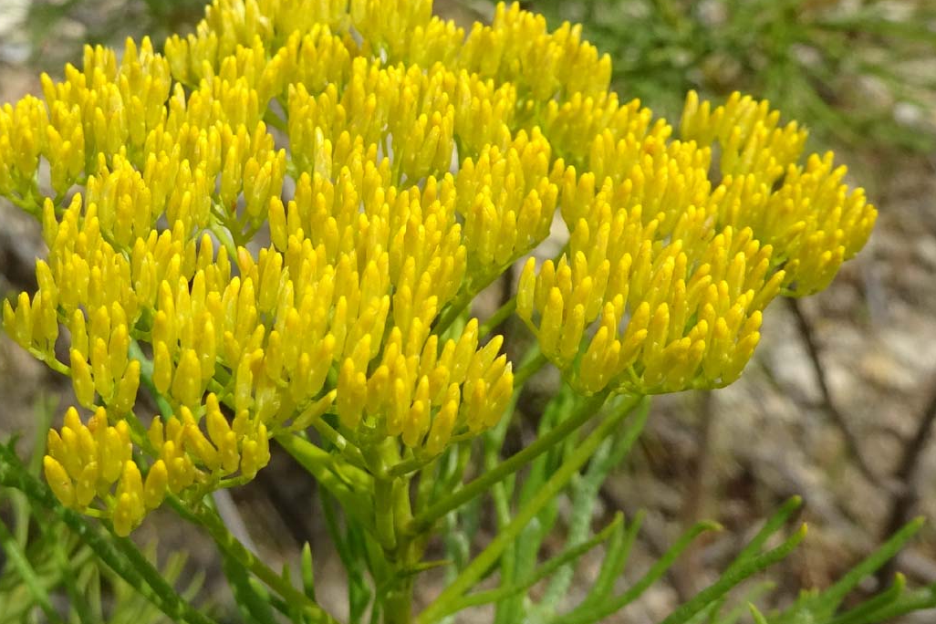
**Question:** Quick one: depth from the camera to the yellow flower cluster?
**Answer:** about 0.136 m

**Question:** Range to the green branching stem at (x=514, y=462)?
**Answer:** about 0.142 m

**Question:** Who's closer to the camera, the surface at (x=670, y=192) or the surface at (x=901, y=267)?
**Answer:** the surface at (x=670, y=192)

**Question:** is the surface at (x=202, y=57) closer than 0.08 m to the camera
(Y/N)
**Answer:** N

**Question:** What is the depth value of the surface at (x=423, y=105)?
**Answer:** about 0.154 m

